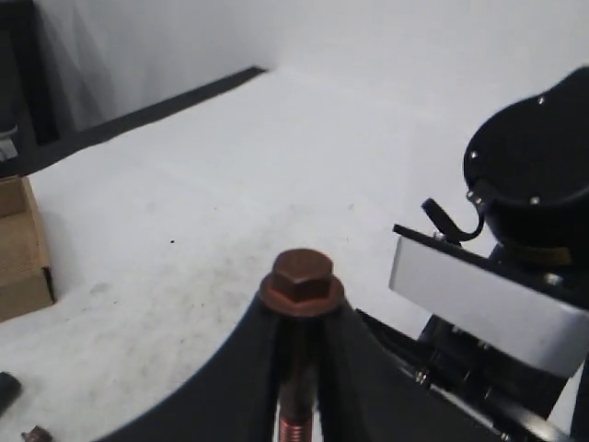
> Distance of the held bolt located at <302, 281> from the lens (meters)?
0.095 m
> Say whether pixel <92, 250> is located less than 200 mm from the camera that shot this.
no
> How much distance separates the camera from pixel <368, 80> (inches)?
31.5 in
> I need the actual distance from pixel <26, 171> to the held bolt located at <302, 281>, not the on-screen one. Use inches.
22.3 in
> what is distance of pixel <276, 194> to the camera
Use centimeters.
54.5 cm
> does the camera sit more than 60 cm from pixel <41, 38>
yes
